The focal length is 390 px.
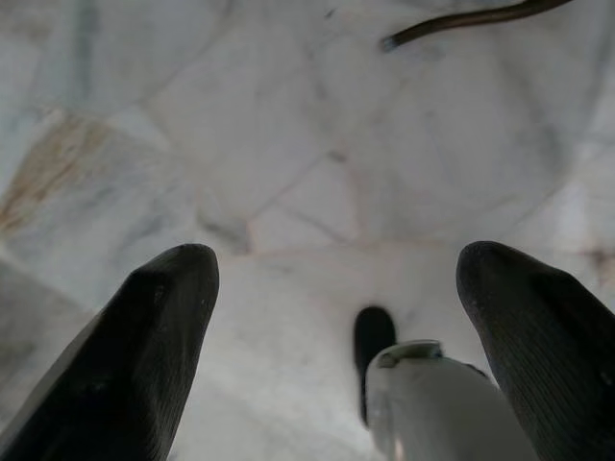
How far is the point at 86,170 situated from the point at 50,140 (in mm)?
112

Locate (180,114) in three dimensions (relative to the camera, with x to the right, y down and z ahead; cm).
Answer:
(-25.7, -23.1, 77.4)

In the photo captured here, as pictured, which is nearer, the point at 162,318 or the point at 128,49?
the point at 162,318

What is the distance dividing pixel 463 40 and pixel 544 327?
86.3 cm

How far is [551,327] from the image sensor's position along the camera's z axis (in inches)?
2.61

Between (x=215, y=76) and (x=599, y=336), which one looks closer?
(x=599, y=336)

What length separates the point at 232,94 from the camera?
76.9cm

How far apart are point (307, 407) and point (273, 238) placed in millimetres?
289

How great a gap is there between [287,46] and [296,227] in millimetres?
374

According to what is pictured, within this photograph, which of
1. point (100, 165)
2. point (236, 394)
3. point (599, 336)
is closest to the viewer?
point (599, 336)

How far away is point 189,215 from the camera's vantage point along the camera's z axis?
710 mm

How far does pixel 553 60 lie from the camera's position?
0.790 meters

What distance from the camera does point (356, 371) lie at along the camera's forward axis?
644 mm

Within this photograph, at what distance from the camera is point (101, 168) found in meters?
0.764

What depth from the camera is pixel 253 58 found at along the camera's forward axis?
2.564 ft

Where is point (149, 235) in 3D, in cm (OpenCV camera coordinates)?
(-29.4, 1.0, 71.5)

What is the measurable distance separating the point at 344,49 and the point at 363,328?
53.0 cm

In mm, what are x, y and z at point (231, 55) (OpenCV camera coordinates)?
(-159, -357, 789)

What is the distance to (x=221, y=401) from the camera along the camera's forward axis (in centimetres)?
65.8

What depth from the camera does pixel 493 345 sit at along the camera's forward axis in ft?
0.283

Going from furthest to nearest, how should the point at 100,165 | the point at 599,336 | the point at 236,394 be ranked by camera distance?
the point at 100,165 > the point at 236,394 > the point at 599,336

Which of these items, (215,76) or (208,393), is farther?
(215,76)

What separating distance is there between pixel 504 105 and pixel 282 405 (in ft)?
2.300
